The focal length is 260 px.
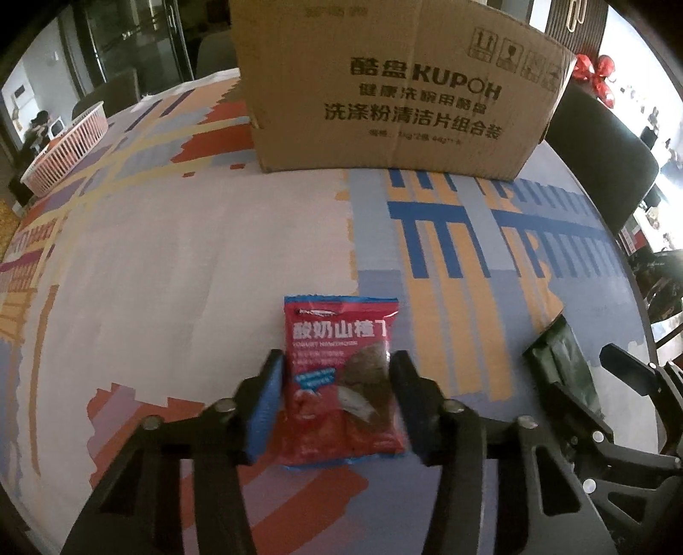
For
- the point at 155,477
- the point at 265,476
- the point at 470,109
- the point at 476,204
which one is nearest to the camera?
the point at 155,477

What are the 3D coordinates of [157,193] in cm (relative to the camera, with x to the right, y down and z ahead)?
(-16.5, -8.9, 18.6)

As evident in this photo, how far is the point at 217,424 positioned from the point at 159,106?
0.56 meters

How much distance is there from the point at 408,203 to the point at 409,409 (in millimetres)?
137

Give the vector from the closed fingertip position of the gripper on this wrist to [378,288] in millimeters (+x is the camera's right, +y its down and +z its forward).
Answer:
(22, -36, 12)

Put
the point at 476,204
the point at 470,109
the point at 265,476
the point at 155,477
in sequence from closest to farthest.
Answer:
the point at 155,477
the point at 265,476
the point at 470,109
the point at 476,204

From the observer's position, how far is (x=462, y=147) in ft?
0.54

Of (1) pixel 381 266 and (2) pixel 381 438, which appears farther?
(1) pixel 381 266

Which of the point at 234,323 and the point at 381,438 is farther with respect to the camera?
the point at 234,323

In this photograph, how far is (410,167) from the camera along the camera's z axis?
0.19 meters

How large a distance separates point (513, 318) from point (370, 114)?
0.517 feet

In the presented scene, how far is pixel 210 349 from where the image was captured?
12.5 centimetres

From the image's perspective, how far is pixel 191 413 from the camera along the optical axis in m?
0.11

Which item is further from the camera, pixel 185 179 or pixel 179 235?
pixel 185 179

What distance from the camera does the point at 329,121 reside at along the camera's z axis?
14.7cm

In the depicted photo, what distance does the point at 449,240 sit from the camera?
0.16 m

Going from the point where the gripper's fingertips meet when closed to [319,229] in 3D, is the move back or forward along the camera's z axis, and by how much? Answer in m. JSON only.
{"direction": "forward", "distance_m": 0.030}

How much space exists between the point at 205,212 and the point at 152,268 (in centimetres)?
5.6

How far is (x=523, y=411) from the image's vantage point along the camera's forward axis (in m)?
0.11

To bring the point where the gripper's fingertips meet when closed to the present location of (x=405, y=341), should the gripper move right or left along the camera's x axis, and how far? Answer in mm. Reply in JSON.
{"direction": "right", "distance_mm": 34}

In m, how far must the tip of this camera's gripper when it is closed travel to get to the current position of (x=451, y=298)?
0.07

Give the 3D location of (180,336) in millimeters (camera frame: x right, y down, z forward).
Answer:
(-89, 26, 128)

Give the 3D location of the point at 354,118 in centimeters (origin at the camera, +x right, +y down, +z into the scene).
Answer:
(1.1, -11.3, 14.6)

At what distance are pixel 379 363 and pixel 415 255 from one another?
74 mm

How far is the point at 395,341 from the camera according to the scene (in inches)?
5.05

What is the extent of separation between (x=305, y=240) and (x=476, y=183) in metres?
0.15

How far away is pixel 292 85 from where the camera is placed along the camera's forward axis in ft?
0.39
